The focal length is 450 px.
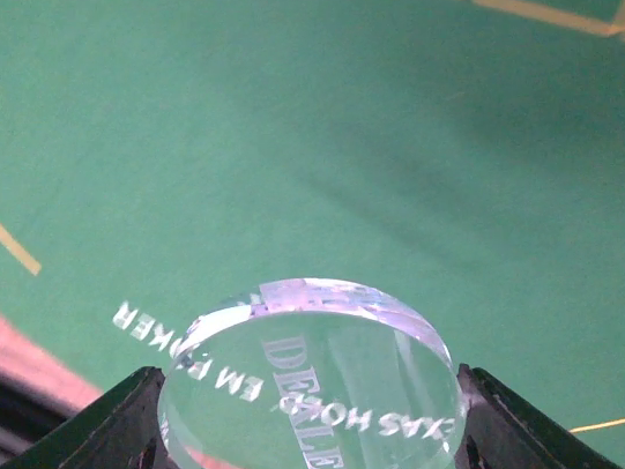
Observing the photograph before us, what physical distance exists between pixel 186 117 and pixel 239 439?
0.113m

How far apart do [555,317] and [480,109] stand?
0.084 meters

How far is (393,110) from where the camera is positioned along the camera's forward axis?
0.496 feet

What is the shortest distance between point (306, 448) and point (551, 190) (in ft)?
0.389

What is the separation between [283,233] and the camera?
0.566ft

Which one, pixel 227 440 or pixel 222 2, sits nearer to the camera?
pixel 227 440

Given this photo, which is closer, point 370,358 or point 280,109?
point 370,358

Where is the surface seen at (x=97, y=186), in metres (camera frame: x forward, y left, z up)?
(0.176, 0.085, 0.019)

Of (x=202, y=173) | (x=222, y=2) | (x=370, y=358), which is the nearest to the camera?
(x=370, y=358)

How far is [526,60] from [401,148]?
4.6 cm

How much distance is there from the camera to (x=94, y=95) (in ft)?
0.534

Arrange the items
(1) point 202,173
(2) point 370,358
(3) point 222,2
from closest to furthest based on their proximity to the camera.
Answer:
(2) point 370,358
(3) point 222,2
(1) point 202,173

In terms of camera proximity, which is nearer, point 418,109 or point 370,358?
point 370,358

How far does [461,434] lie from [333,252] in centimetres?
9.1

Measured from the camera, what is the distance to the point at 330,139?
15.7 cm

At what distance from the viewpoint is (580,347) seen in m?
0.173

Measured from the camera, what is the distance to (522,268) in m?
0.165

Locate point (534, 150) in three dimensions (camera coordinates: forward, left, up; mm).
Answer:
(150, -74, 28)

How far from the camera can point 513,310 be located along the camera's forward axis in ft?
0.562

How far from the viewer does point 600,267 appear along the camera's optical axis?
161 millimetres

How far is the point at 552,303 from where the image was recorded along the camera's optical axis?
0.168 meters

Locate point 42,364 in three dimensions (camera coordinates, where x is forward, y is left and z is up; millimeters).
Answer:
(218, 133, -64)

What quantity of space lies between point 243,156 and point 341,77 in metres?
0.044
